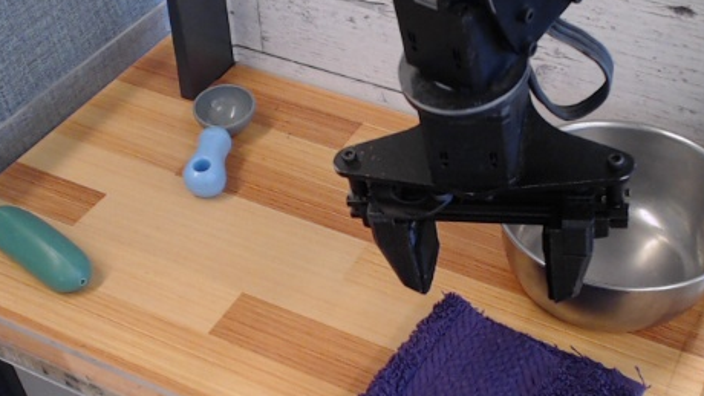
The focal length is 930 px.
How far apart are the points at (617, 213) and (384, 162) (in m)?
0.081
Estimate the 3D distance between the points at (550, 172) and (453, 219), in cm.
4.4
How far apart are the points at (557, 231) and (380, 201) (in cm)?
6.4
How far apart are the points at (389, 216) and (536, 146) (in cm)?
5.7
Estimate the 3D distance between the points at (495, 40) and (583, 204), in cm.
7.6
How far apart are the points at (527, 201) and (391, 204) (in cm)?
4.8
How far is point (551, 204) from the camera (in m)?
0.323
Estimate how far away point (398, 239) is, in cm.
33.8
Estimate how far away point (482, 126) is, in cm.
28.6
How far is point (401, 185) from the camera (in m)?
0.335
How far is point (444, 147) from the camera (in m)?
0.297
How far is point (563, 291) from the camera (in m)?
0.345
